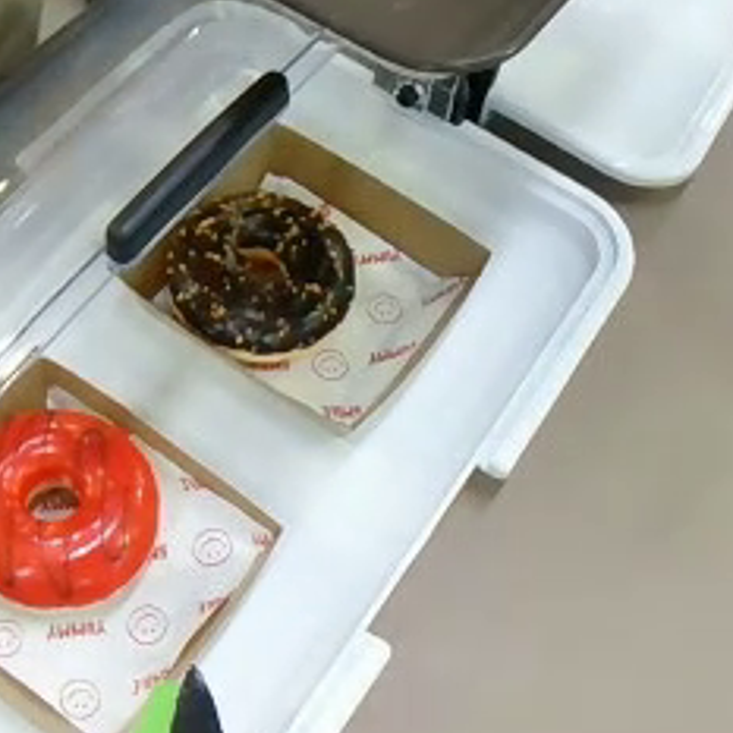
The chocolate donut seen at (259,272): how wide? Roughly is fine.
92 millimeters
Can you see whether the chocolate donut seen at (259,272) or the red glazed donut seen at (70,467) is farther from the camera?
The chocolate donut
